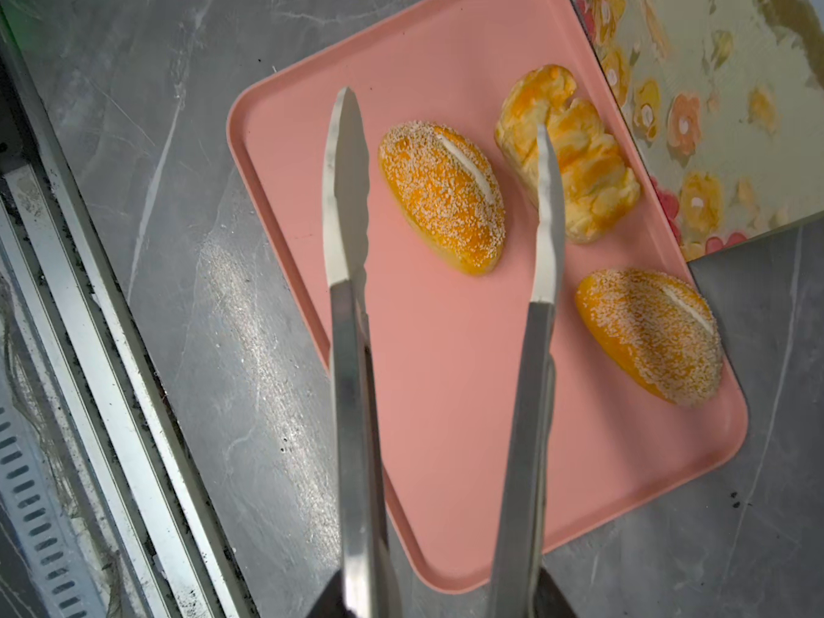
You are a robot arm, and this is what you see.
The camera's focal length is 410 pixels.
<question>Ranking the objects by how close they appear to the image's bottom edge, closest first, does the bun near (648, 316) rank above the pastry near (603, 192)?</question>
<answer>Yes.</answer>
<question>Should an alarm that triggers when the bun is left of the gripper in the camera view stay silent?</question>
<answer>Yes.</answer>
<question>With x increasing rightward, is the step dx from the image centre to the bun positive?</question>
<answer>Yes.</answer>
